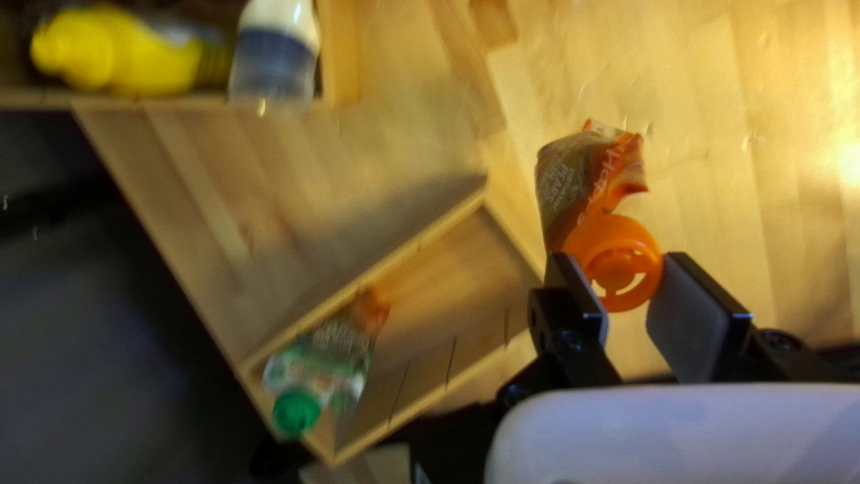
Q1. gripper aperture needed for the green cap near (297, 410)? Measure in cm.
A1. approximately 3.2 centimetres

